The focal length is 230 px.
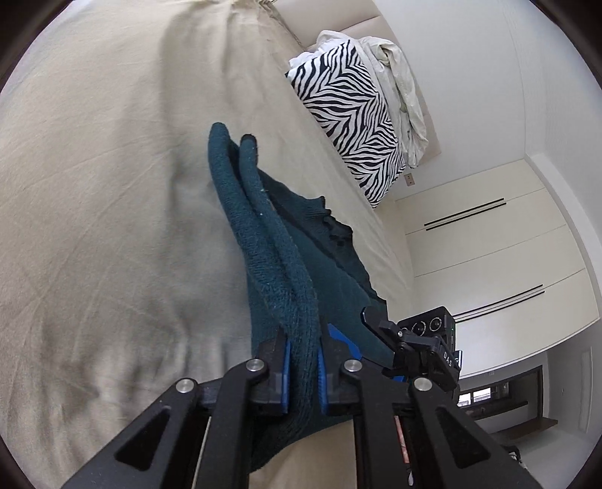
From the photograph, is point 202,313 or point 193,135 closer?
point 202,313

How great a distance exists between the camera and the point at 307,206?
30.8 cm

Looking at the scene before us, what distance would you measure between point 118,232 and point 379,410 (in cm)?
14.7

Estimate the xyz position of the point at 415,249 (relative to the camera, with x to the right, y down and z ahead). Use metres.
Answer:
(1.199, -0.109, 2.219)

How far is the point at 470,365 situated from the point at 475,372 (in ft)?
0.278

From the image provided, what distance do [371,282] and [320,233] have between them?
0.267 m

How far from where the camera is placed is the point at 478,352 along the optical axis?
1.426m

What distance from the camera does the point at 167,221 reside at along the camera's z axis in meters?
0.133

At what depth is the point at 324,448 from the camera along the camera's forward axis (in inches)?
8.09

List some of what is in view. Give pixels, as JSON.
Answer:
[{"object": "beige bedsheet", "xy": [94, 225]}, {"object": "padded headboard", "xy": [338, 18]}]

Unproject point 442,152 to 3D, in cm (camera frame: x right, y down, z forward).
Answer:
(144.6, -109.9, 185.4)

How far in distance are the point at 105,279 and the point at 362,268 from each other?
41.5 centimetres

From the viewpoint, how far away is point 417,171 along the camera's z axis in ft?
7.035

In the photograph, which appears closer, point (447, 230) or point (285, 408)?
point (285, 408)

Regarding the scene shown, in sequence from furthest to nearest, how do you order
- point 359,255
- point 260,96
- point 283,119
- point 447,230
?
point 447,230, point 359,255, point 283,119, point 260,96

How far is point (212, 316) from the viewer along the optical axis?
147 millimetres

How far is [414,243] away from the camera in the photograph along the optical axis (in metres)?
2.243

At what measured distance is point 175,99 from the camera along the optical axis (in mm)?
151
